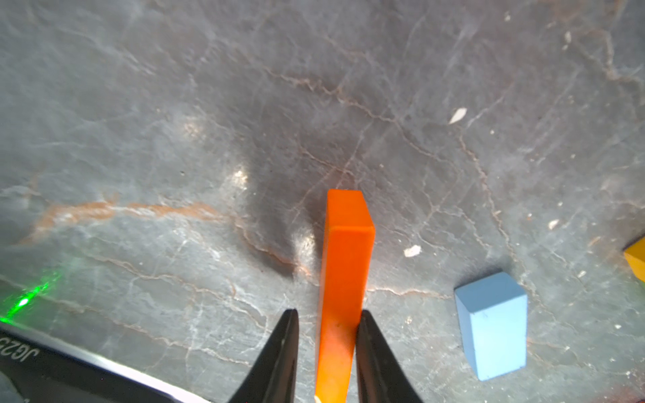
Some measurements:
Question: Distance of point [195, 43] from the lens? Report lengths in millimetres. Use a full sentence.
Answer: The depth of point [195, 43] is 69 millimetres.

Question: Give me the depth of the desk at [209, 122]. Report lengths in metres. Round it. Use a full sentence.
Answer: The desk at [209, 122] lies at roughly 0.08 metres from the camera.

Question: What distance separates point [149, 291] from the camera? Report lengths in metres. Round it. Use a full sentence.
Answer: The distance from the camera to point [149, 291] is 0.10 metres.

